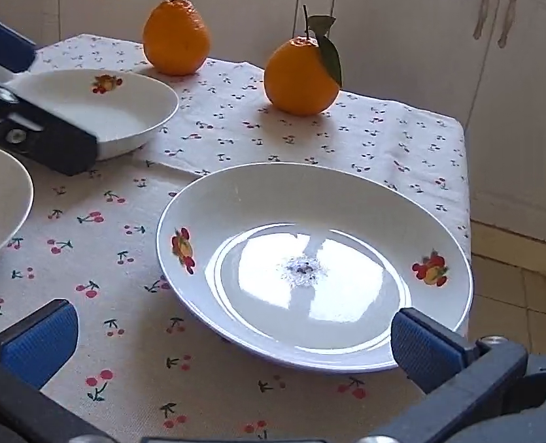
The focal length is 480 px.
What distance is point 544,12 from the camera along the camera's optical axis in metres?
0.907

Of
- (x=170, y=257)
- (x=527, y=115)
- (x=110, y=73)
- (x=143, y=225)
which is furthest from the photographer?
(x=527, y=115)

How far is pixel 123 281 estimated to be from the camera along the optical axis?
27.3cm

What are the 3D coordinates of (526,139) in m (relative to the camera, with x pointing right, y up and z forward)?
(0.630, 0.193, 1.080)

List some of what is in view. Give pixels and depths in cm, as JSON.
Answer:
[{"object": "fruit decal", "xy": [108, 84], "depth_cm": 46.3}, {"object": "small counter", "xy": [383, 146], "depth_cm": 47.0}, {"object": "green leaf", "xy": [329, 56], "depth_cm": 46.3}]

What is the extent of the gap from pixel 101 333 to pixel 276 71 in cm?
34.0

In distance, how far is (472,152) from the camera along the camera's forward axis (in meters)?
1.150

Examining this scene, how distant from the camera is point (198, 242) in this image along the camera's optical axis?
0.948 ft

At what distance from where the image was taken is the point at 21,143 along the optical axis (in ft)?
0.449

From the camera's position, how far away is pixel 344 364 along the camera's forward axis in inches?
8.20

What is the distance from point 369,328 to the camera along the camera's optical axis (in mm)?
264

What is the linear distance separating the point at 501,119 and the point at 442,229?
92.9 cm

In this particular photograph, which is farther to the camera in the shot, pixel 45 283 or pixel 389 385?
pixel 45 283

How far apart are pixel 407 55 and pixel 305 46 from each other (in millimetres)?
711

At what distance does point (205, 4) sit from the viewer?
116.5 centimetres

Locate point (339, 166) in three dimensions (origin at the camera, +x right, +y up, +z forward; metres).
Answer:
(0.059, 0.048, 0.426)

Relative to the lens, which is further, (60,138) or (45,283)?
(45,283)

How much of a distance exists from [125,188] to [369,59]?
3.011ft
